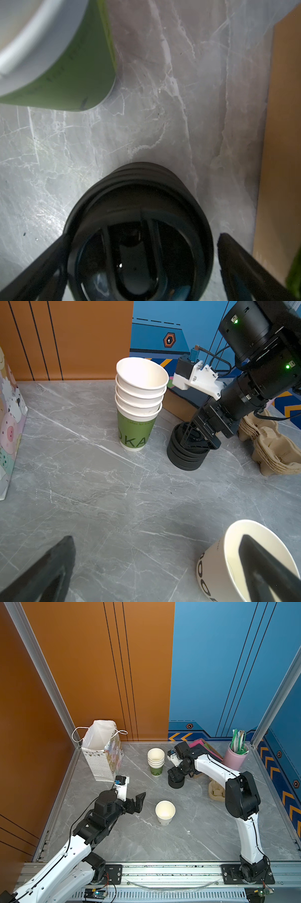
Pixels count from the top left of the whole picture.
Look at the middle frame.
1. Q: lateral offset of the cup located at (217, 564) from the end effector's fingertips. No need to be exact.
7 centimetres to the right or so.
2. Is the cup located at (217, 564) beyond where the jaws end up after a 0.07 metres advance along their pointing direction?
No
